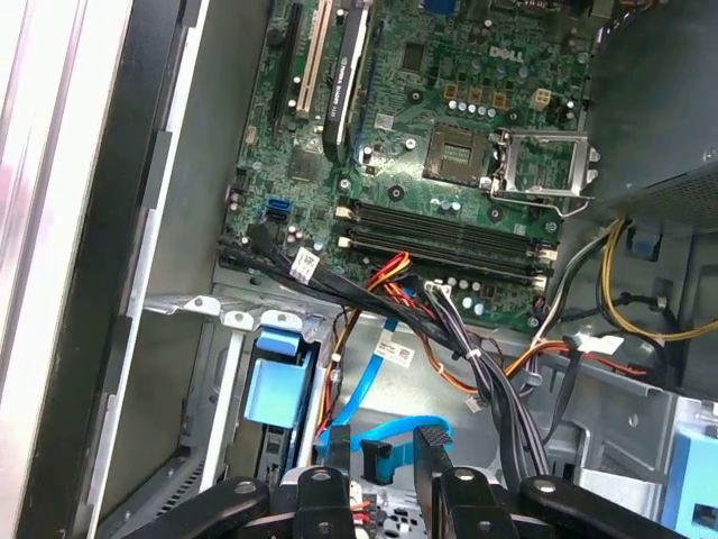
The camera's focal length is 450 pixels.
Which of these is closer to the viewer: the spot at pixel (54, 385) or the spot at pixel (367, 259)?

The spot at pixel (54, 385).

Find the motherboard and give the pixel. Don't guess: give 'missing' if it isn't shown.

(449, 134)

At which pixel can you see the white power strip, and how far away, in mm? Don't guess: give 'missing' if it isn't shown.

missing

